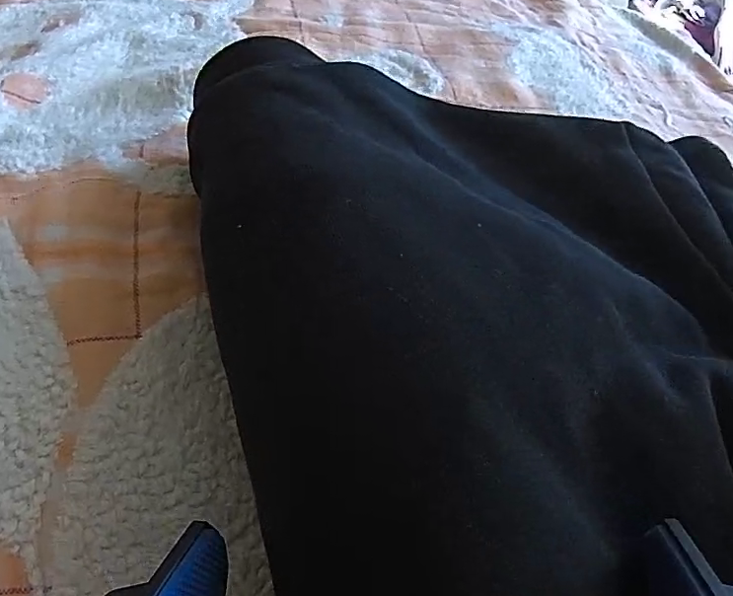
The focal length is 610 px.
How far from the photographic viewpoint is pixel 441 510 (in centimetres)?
10.3

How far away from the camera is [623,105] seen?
0.371 metres

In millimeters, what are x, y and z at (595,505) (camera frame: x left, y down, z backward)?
(-46, 42, -112)

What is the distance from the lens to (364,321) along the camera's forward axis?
129 millimetres

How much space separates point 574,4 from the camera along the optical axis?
19.93 inches

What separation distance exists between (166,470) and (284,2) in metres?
0.328

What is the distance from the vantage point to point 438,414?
0.114 m

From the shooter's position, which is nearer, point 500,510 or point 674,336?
point 500,510

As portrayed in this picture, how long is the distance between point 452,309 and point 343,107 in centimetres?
9.2

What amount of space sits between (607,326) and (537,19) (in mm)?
392

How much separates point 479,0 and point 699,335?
0.385 metres

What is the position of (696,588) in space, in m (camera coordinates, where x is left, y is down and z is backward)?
(-0.053, 0.046, -0.079)

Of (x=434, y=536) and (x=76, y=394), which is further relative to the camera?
(x=76, y=394)

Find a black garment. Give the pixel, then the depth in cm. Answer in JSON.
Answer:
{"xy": [480, 378], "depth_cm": 12.1}

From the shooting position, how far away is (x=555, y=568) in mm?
98

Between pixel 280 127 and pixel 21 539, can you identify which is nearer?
pixel 21 539

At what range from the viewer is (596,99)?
1.191ft

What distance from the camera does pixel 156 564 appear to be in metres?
0.138
